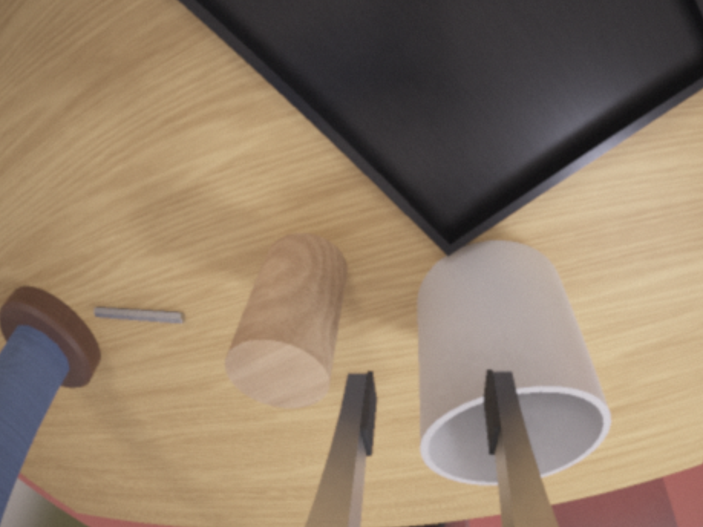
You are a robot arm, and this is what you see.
- For point 460,170 and the mug at pixel 503,330, whose distance to the camera is larger?
- point 460,170
- For the tray at pixel 455,45 and point 118,224, whose distance to the camera is larger?
- point 118,224
- For the cylinder at pixel 290,324 and point 124,206, whose distance to the camera is larger?
- point 124,206
- For point 235,498 and point 697,304, whose distance to the camera is larger?
- point 235,498
- For point 60,270 and point 241,20, whose distance to the camera is larger?
- point 60,270
- The mug at pixel 503,330 is how far from the tray at pixel 455,45?
- 0.110 meters
